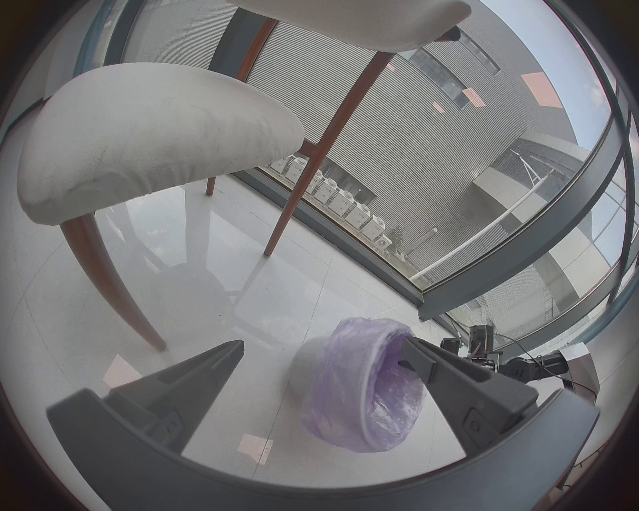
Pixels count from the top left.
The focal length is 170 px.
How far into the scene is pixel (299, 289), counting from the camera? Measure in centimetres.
Looks like 58.4 cm.
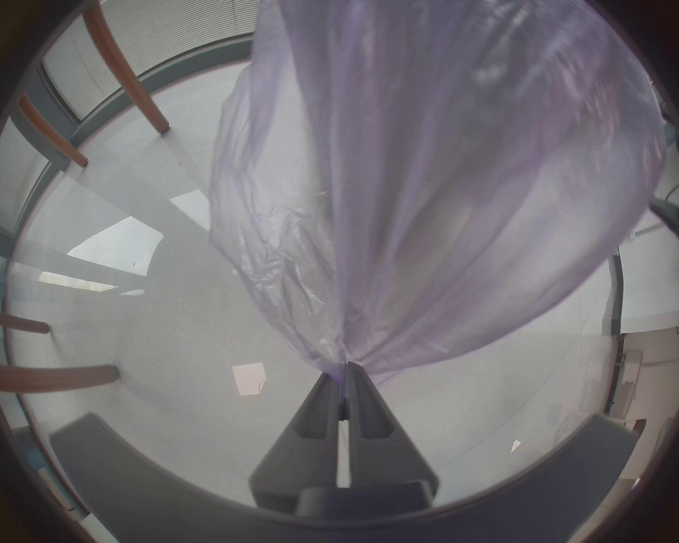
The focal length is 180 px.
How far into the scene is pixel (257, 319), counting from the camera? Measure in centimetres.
Looks like 18.6 cm.
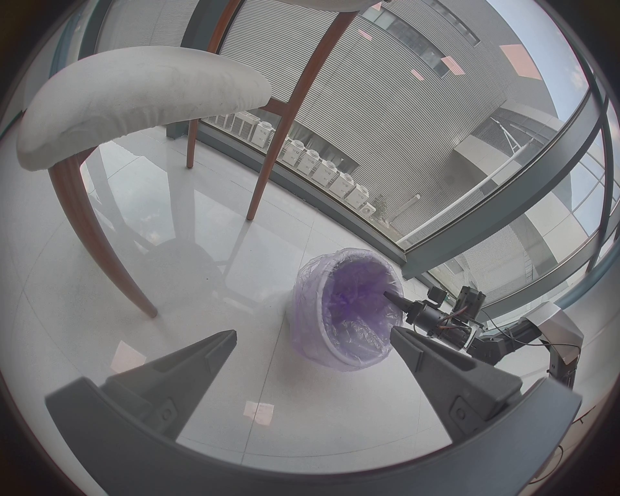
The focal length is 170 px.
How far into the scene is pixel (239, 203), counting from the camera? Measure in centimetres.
Looks like 58.2 cm.
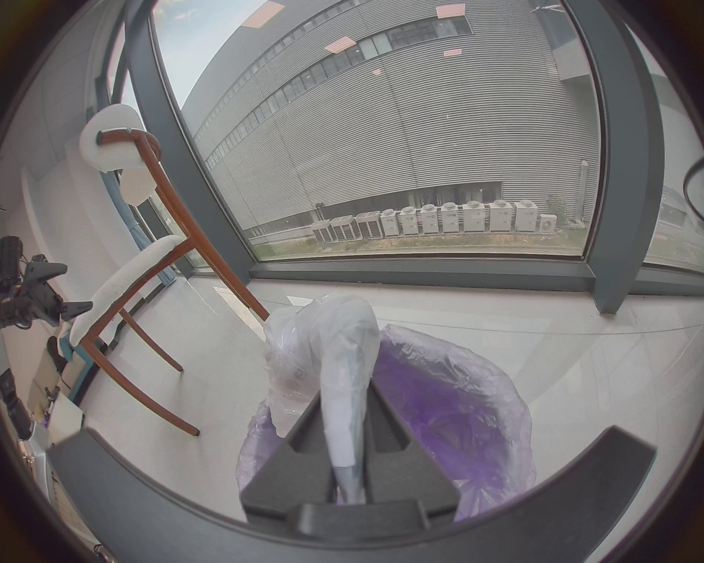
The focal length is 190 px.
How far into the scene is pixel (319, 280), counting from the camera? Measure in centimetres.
Looks like 73.3 cm.
